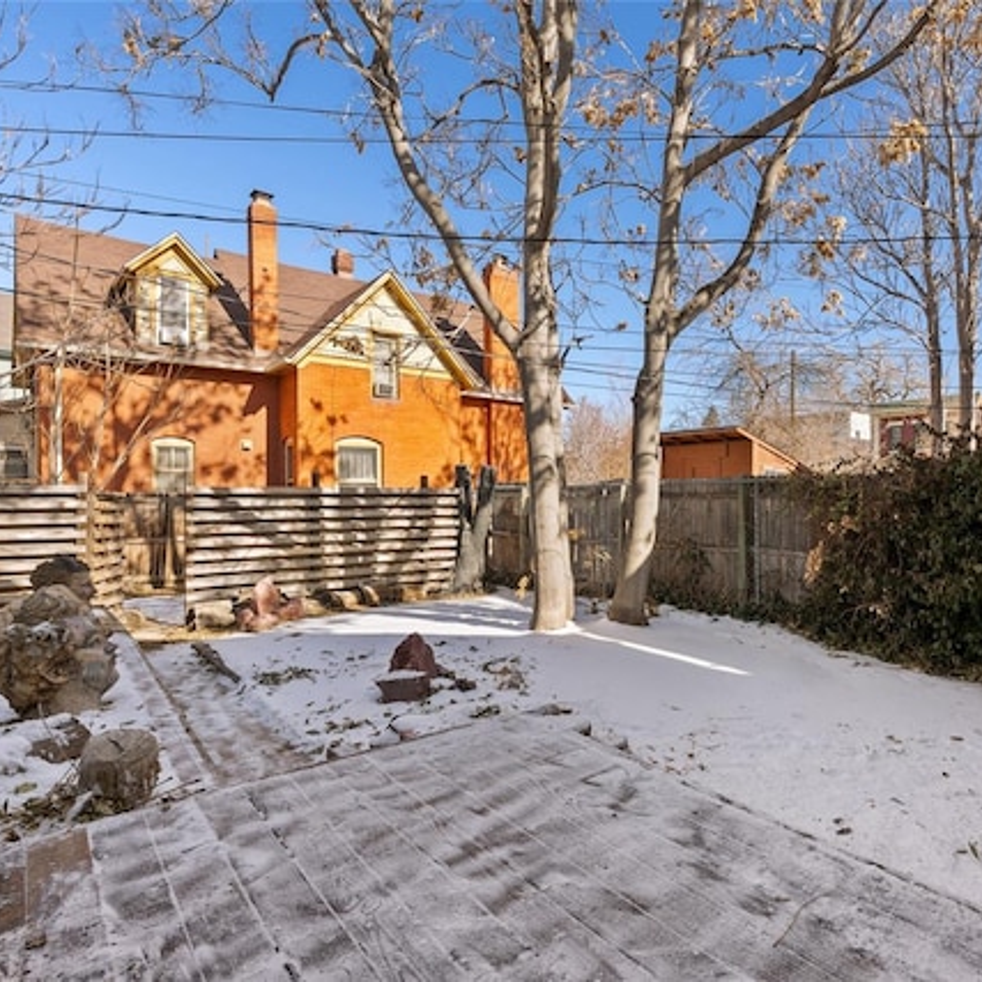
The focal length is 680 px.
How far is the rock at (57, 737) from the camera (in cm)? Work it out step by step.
Opposite edges: (32, 741), (88, 741)
Actual size ≈ 33.1 cm
Size in the image = 88 - 32 = 56 px
Depth = focal length · actual size / size in the image = 680 · 33.1 / 56 = 401.9 cm
